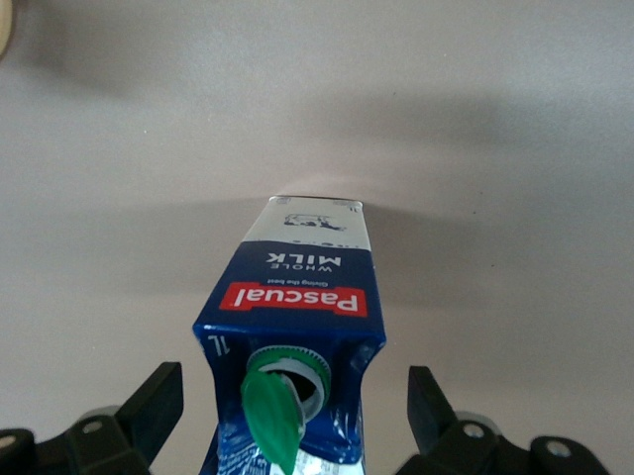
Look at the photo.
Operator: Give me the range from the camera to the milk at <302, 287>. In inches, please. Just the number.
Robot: 6.5
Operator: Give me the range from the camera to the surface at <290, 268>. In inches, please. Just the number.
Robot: 7.1
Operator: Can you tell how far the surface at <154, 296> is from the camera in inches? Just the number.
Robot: 13.8
